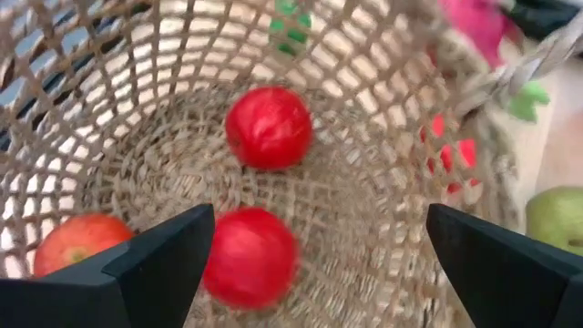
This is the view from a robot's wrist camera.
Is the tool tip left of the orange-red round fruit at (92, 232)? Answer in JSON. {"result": false}
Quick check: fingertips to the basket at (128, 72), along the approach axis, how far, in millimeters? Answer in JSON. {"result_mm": 193}
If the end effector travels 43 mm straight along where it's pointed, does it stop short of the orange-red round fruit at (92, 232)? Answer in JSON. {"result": true}
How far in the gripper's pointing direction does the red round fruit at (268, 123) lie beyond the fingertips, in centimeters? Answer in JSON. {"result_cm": 15.1}
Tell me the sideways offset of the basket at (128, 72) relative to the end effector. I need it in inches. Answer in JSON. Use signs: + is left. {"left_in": 6.6}
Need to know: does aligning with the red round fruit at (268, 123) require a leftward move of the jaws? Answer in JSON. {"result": true}
